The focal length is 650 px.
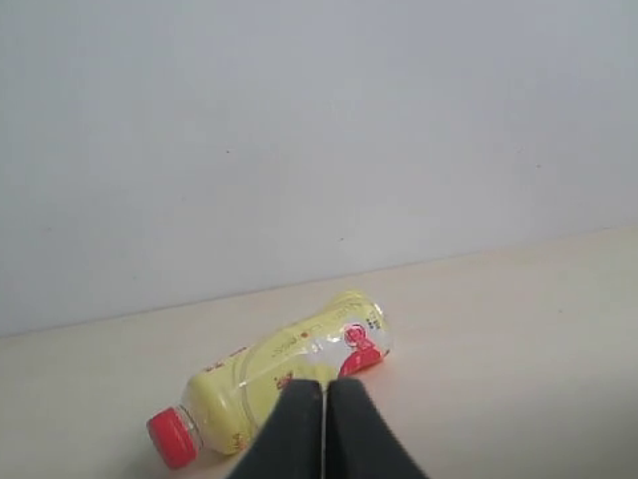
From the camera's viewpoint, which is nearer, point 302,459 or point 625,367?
point 302,459

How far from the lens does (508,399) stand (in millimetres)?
451

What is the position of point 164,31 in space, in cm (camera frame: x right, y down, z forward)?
(-14.3, -19.2, 61.0)

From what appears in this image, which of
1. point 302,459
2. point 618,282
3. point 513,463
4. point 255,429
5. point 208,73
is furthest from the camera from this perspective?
point 208,73

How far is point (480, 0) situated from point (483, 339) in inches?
11.50

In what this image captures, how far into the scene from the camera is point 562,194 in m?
0.64

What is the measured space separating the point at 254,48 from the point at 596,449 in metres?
0.43

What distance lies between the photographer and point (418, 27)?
1.929 ft

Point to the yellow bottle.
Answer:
[283, 377]

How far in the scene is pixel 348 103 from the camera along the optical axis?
62.3cm

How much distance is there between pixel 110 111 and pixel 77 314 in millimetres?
251

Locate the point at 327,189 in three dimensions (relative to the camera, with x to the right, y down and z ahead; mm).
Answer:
(9, -51, 663)

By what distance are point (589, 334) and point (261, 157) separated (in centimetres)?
34.3

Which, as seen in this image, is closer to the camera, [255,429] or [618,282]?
[255,429]

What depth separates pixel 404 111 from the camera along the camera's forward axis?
0.62 metres

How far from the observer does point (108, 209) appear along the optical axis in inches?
27.42

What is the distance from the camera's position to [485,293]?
0.59 m

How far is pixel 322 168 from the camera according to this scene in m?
0.65
